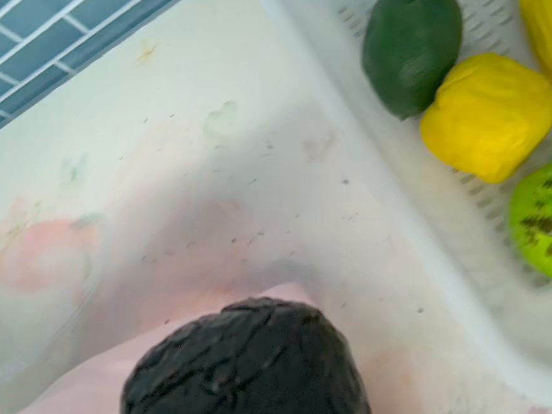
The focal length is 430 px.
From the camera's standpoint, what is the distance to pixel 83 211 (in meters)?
0.455

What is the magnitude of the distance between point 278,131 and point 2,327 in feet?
1.250

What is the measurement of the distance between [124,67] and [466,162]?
14.67 inches

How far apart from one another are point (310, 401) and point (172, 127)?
1.259ft

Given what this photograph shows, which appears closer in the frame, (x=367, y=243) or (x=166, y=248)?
(x=367, y=243)

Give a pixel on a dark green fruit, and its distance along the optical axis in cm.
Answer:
(412,45), 27.7 cm

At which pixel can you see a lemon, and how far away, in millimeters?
(488, 115), 251 millimeters

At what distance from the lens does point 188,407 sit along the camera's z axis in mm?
75

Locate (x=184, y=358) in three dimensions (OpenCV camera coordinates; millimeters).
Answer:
(-18, 27, 82)

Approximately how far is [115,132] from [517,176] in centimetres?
37.6

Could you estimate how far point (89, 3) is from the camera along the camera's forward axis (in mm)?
459

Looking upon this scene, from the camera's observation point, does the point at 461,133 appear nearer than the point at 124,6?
Yes

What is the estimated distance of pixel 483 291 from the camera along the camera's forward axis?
0.222m

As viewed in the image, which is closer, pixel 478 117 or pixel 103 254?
pixel 478 117

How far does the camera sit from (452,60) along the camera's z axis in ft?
0.935

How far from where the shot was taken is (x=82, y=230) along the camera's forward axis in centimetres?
45.1

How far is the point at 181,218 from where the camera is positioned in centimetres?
40.4

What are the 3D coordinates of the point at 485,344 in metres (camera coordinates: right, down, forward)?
(0.091, 0.056, 0.198)

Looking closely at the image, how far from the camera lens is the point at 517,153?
0.254 meters
